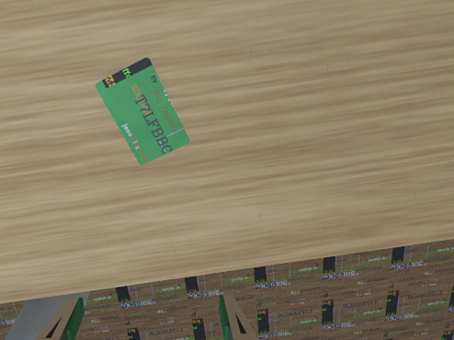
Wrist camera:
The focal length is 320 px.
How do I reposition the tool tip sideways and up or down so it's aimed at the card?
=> Left by 0.8 in / up by 1.8 in
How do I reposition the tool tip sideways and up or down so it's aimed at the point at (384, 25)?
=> Right by 7.5 in / up by 4.7 in
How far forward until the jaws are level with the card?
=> 7.5 in
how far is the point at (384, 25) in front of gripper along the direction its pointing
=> 7.6 in
